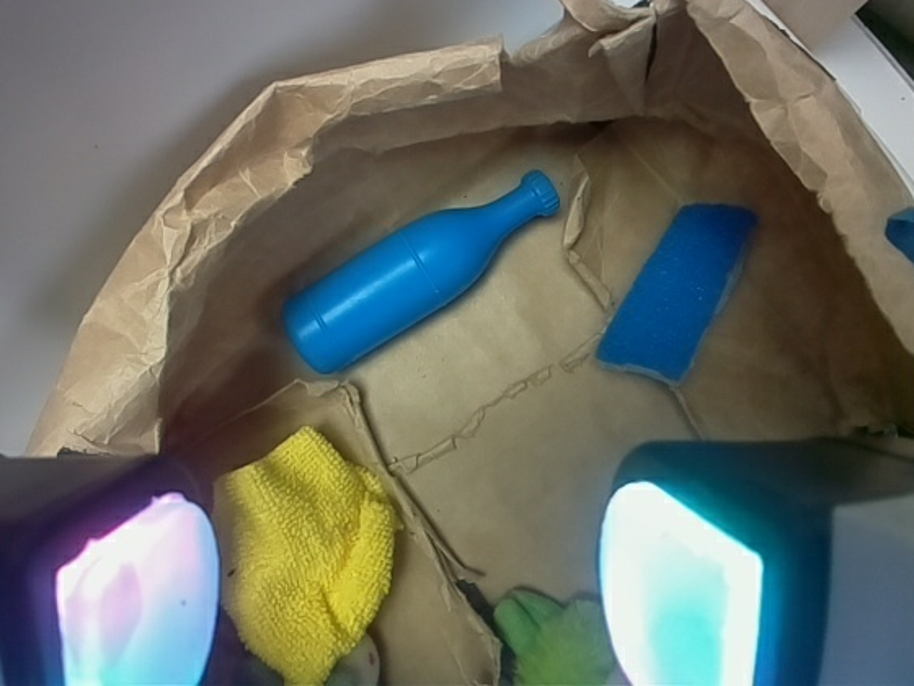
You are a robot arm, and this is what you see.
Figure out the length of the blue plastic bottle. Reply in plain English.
Maybe 4.3 in.
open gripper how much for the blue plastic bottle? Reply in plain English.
That'd be about 1.3 in.
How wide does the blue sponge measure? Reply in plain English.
Looks like 1.1 in.
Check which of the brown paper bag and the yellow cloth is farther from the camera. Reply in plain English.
The yellow cloth is farther.
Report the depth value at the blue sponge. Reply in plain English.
That's 7.0 in.
